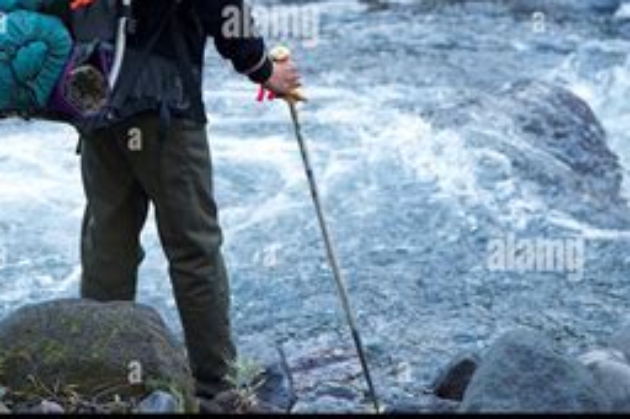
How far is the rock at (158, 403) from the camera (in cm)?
387.7
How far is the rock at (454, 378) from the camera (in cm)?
497.3
